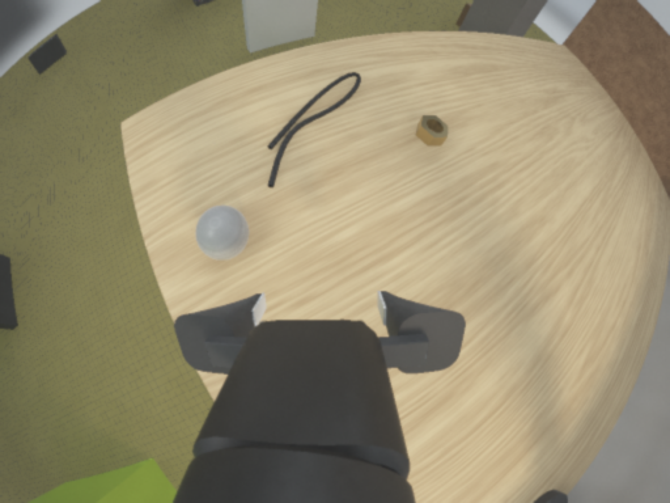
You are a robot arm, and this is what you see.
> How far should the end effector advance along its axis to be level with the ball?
4.0 cm
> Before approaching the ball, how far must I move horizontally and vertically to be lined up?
7.1 cm to the left / 3.1 cm up
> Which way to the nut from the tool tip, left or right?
right
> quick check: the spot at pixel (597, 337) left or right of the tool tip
right
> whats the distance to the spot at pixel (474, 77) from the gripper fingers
42.3 cm
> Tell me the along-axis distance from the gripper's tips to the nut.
16.7 cm
